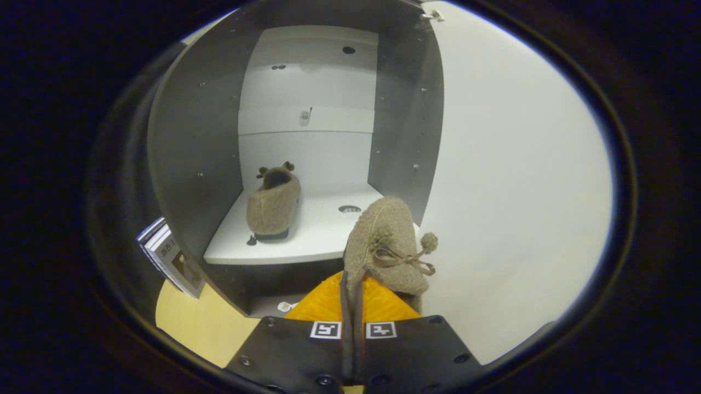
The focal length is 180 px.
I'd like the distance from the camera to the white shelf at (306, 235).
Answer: 259 mm.
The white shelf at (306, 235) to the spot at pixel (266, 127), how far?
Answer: 324 mm.
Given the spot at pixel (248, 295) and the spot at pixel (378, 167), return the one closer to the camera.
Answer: The spot at pixel (248, 295).
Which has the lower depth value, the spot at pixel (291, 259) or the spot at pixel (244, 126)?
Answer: The spot at pixel (291, 259).
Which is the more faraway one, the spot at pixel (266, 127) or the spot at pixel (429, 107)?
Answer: The spot at pixel (266, 127).
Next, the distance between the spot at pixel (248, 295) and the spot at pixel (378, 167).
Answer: 475 mm.
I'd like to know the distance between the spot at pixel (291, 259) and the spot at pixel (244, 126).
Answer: 379 mm.
